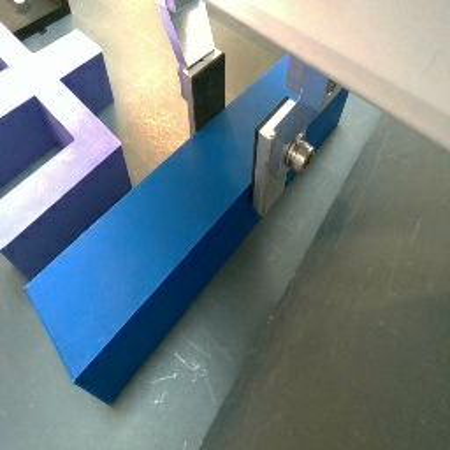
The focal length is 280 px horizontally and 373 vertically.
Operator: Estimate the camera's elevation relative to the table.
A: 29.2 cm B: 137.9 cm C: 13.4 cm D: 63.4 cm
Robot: C: 13.4 cm
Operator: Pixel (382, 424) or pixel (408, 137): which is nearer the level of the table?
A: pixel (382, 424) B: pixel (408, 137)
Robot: B: pixel (408, 137)
